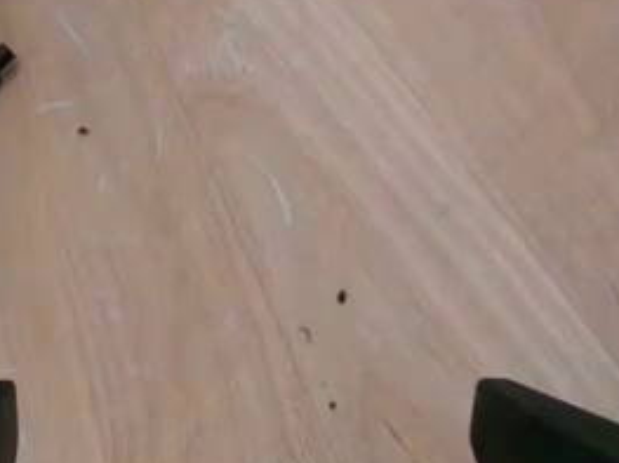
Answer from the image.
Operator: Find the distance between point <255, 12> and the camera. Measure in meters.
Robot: approximately 0.204 meters
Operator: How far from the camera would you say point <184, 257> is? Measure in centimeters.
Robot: approximately 17.4 centimeters
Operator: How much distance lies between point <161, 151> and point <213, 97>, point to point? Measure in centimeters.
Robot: approximately 1.9 centimeters
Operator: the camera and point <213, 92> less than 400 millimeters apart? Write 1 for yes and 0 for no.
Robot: 1
